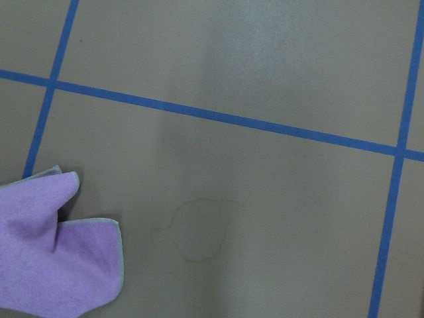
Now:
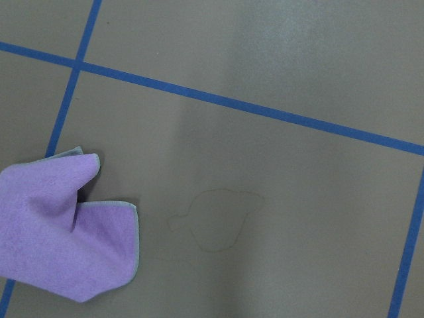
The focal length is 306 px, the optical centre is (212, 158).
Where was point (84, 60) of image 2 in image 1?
[58, 79]
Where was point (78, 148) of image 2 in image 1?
[56, 167]
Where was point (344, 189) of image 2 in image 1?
[320, 192]
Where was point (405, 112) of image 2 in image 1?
[373, 116]
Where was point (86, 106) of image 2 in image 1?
[62, 124]
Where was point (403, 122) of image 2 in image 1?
[371, 125]
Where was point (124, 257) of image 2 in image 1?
[108, 274]
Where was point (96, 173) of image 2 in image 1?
[76, 192]
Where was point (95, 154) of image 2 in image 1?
[74, 172]
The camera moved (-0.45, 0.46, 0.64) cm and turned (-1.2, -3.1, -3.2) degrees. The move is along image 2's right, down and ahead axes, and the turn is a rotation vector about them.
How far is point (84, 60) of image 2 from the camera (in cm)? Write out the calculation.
Same point in image 1: (58, 79)
Lens distortion: small
Corrected for the turn = (58, 79) rotated by (1.2, 3.1, 3.2) degrees = (82, 66)
Parallax in y = 66 - 60 = 6 px, too small to triangulate
Estimated depth ~ 35.7 cm
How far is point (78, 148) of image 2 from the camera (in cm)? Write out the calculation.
Same point in image 1: (56, 167)
Lens distortion: small
Corrected for the turn = (56, 167) rotated by (1.2, 3.1, 3.2) degrees = (76, 152)
Parallax in y = 152 - 148 = 4 px, too small to triangulate
Estimated depth ~ 34.9 cm
